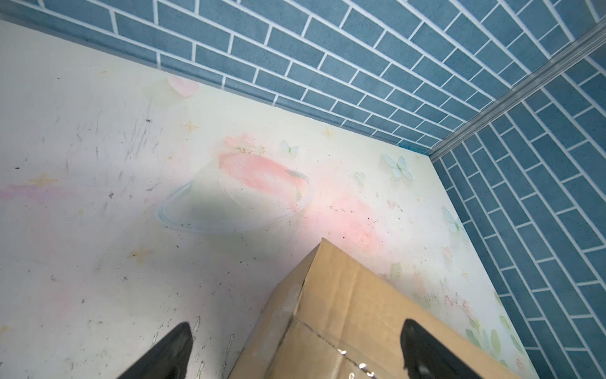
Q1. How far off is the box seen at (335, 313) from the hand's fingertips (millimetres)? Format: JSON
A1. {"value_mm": 78}

